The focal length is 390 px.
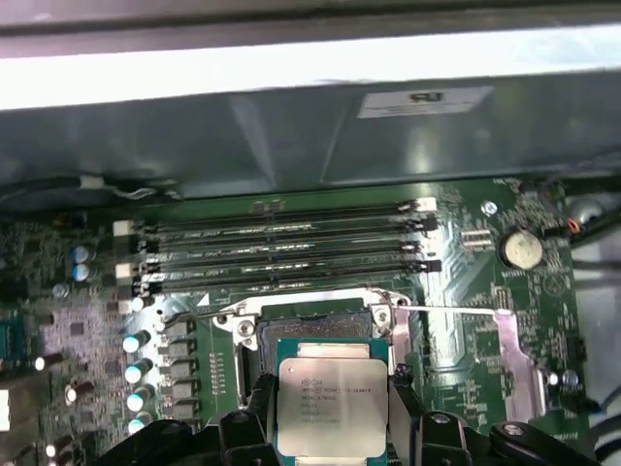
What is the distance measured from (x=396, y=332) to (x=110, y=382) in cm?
14.9

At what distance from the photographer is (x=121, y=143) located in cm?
11.3

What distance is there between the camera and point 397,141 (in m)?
0.129

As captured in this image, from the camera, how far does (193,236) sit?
7.88 inches

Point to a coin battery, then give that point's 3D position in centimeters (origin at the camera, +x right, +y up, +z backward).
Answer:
(521, 249), at (11.2, -0.6, -20.1)

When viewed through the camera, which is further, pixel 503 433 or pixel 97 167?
pixel 97 167

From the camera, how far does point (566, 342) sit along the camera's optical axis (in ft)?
0.677

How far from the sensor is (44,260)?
19.9cm

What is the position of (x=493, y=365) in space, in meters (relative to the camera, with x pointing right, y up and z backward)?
(0.099, -0.068, -0.204)

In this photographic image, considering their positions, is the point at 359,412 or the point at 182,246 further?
the point at 182,246

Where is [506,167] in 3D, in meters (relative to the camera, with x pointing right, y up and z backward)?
(0.101, 0.036, -0.194)

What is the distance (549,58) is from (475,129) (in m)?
0.068

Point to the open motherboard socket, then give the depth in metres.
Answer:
(310,329), 0.198 metres

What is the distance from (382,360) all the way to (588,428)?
0.142 m

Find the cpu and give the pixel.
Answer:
(332, 403)

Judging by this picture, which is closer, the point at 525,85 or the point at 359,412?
the point at 525,85

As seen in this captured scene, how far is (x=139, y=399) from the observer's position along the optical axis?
189 millimetres

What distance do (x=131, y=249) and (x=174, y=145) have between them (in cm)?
8.7

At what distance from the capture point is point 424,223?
0.190 meters

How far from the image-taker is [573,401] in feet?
0.660
